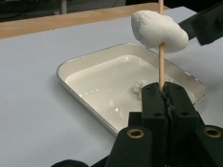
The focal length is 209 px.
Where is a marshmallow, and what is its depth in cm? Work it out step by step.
Location: (159, 31)
Edges: (131, 24), (188, 38)
Size in the image = sqrt((188 - 131)^2 + (38 - 24)^2) = 59 px
True size ≈ 2.6 cm
Depth = focal length * true size / size in the image = 209 * 2.6 / 59 = 9.2 cm
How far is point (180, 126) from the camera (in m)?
0.076
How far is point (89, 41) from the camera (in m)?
0.355
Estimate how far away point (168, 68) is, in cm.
31.1
